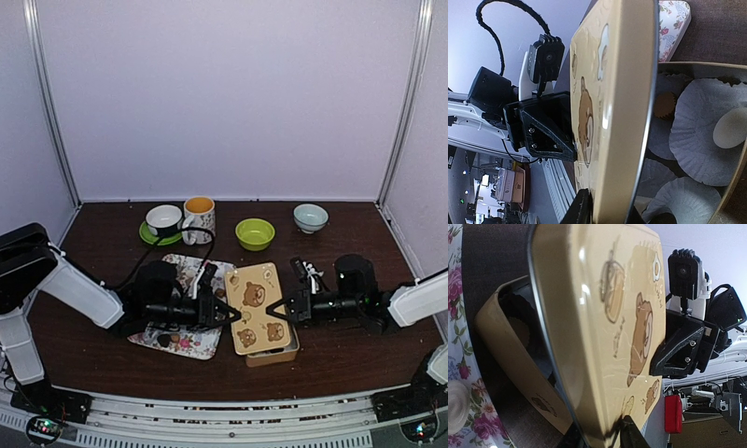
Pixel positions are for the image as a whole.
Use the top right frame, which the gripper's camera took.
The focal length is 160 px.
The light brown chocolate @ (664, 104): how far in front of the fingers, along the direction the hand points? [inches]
3.2 in along the approach axis.
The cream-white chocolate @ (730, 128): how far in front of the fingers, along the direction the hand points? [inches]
0.8 in along the approach axis.
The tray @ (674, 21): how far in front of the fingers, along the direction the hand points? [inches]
6.2 in along the approach axis.
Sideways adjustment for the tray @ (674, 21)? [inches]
Looks like 4.1 in to the right.
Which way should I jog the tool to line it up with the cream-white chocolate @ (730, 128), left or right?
The answer is right.
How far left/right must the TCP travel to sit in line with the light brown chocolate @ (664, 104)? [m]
For the light brown chocolate @ (664, 104): 0.064 m to the right.
